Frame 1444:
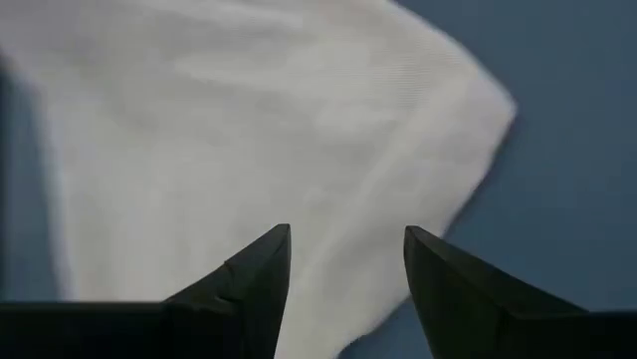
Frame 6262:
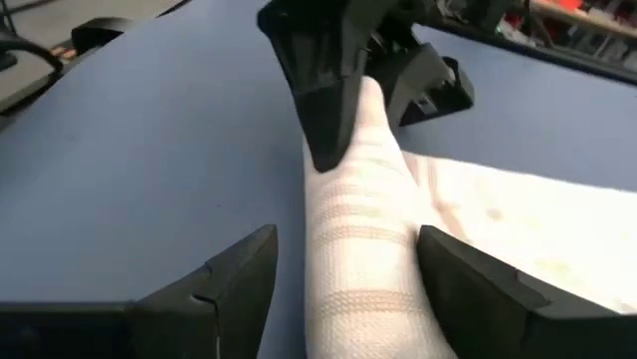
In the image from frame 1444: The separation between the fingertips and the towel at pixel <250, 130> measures twenty centimetres.
